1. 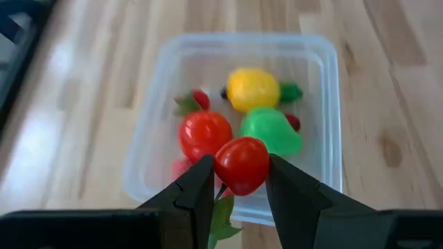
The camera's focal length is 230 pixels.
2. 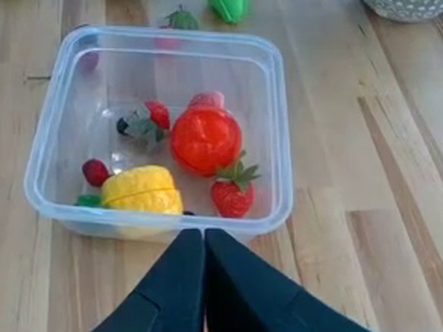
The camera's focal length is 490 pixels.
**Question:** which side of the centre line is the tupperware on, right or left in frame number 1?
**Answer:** right

